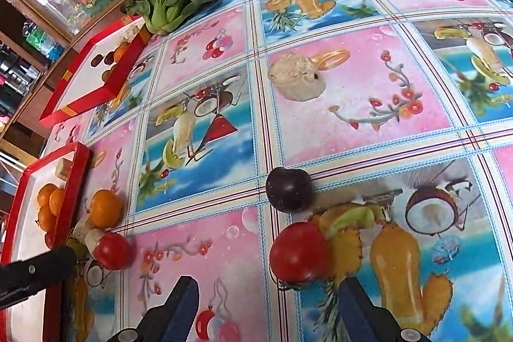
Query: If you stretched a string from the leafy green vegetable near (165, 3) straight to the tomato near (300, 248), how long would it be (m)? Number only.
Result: 0.408
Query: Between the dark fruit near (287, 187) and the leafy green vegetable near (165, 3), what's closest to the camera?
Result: dark fruit
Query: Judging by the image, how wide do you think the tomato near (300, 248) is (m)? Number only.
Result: 0.032
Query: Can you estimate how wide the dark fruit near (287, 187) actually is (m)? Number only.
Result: 0.028
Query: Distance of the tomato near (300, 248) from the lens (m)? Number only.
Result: 0.140
